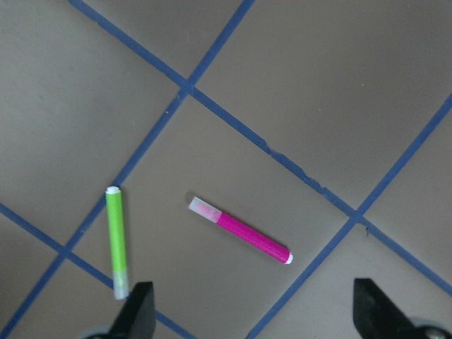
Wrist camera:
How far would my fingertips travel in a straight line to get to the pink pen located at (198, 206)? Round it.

0.21 m

